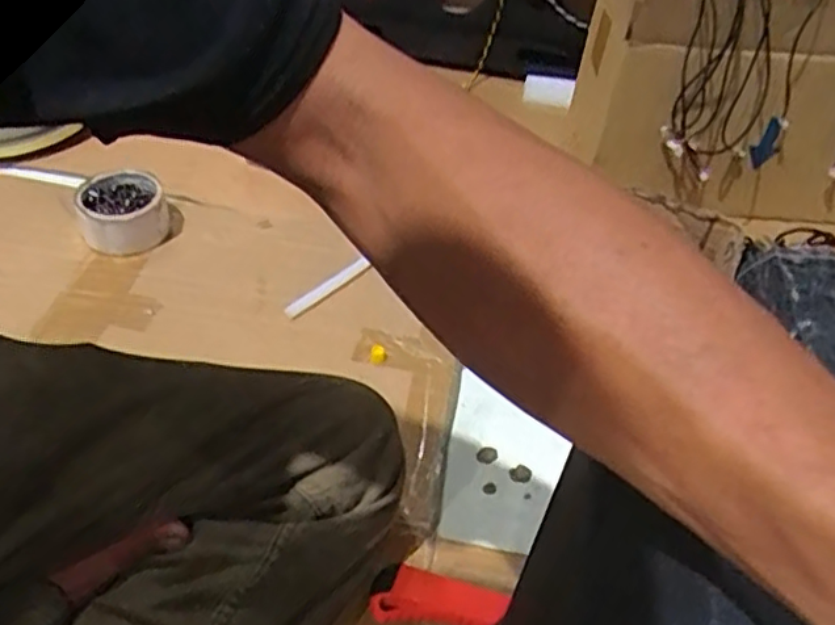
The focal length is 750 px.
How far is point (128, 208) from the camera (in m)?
0.775
